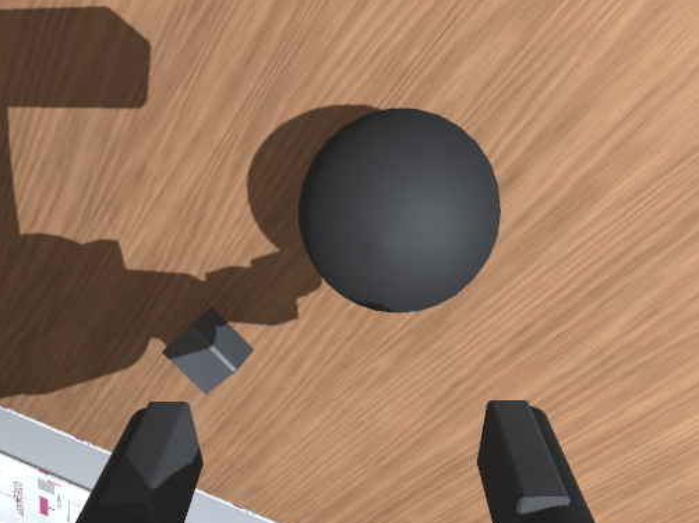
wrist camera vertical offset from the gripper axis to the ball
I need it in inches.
Estimate: 1.2 inches up.
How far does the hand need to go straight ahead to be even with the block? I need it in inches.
I'd say 4.3 inches.
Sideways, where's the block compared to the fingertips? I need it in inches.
That's 2.5 inches left.
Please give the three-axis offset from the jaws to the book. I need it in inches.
Should be 7.6 inches left, 7.2 inches down and 4.7 inches forward.
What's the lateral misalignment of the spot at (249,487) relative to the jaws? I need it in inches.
2.3 inches left, roughly.
